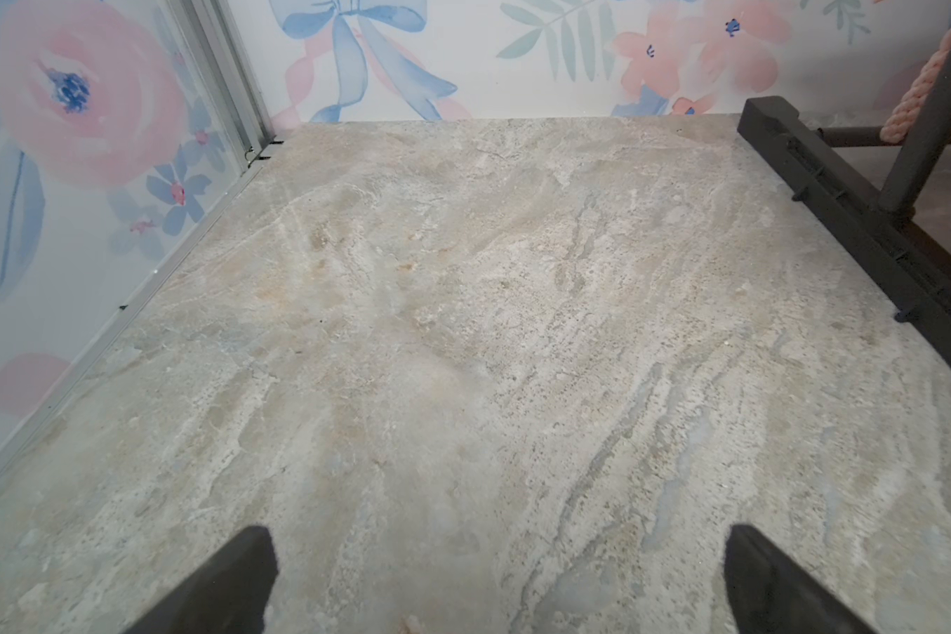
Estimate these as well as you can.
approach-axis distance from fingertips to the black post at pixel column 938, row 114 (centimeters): 16.3
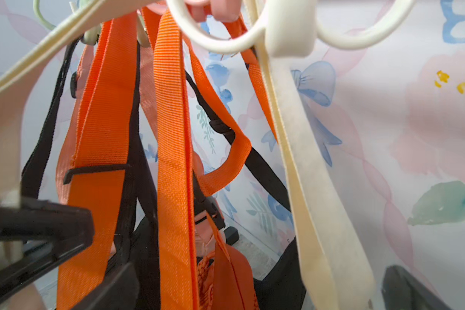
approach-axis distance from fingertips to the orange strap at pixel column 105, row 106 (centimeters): 11.7
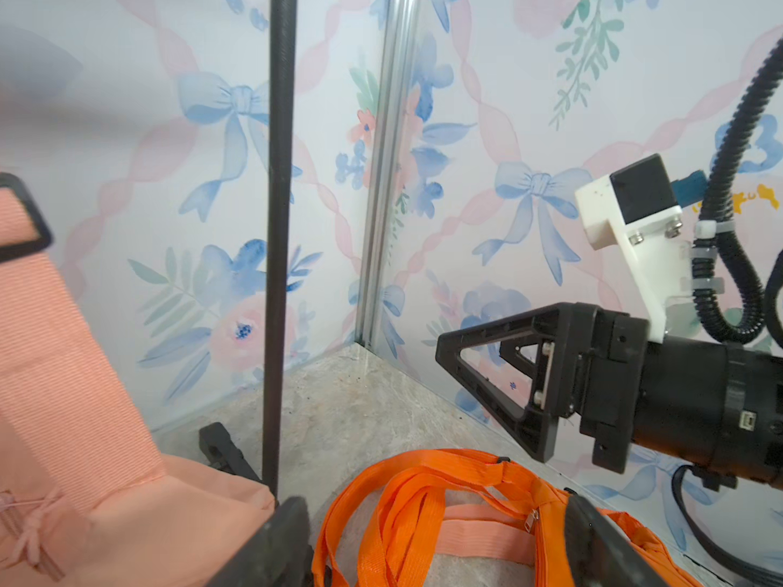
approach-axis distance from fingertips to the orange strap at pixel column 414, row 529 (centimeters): 18.6
